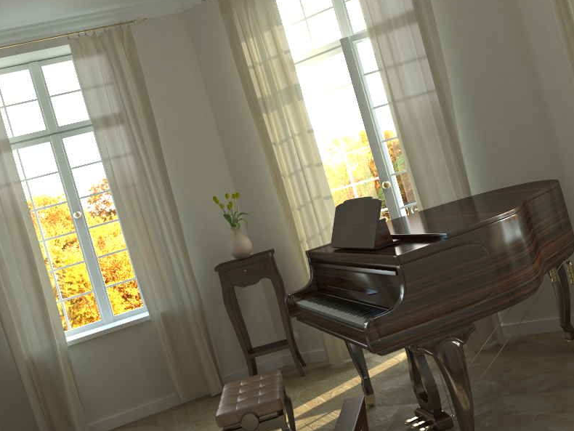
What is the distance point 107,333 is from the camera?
225 inches

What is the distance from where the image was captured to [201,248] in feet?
19.7

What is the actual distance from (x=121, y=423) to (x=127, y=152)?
239 centimetres

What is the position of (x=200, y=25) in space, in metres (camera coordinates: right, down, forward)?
(-0.81, -1.77, 5.99)

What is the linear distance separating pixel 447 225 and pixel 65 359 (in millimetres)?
3619

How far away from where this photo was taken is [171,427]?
5.28m

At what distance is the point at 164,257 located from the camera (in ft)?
18.8

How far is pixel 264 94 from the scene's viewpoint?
18.4ft

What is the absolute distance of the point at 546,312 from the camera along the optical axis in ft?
16.3

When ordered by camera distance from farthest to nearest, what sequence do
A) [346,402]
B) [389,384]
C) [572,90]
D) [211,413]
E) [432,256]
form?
[211,413] → [389,384] → [572,90] → [432,256] → [346,402]

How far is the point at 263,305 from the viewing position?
614cm

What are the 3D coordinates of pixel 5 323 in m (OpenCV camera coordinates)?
(-2.32, 0.89, 5.34)

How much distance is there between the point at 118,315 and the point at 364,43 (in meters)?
3.35

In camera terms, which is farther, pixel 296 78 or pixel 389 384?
pixel 296 78

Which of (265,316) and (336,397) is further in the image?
(265,316)

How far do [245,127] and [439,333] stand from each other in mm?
3336

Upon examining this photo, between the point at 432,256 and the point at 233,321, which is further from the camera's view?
the point at 233,321

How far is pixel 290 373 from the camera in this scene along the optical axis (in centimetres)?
586

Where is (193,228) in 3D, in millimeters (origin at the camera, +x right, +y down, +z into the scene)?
(-868, 121, 5998)

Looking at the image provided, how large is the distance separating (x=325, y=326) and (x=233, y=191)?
2.57 meters

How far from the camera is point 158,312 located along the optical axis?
5.75 m

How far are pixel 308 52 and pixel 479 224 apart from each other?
10.4 ft

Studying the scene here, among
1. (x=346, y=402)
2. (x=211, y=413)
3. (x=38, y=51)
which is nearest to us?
(x=346, y=402)
